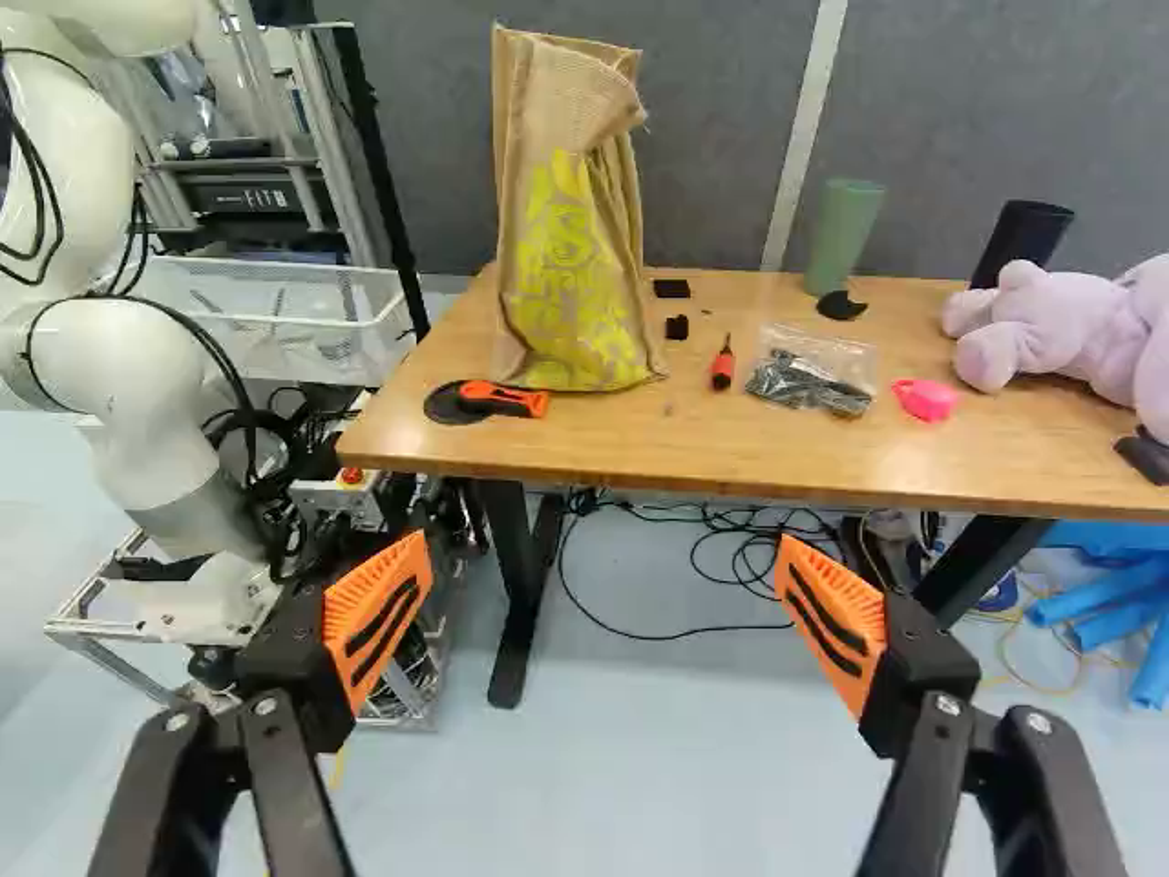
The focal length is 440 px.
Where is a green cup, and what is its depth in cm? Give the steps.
Position in the image: (850, 205)
Edge pixels: (814, 230), (862, 244)
Apparent size = √((862 − 814)² + (244 − 230)²) = 50 px
True size ≈ 7.7 cm
Depth = focal length × true size / apparent size = 440 × 7.7 / 50 = 67.8 cm
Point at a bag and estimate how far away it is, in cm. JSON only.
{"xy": [570, 293], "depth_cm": 42.4}
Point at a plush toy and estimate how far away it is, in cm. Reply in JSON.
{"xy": [1085, 327], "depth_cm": 49.5}
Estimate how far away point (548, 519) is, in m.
1.174
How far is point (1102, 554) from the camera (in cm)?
101.7
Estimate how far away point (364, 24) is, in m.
0.745
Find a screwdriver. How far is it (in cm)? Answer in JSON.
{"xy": [724, 364], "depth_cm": 54.0}
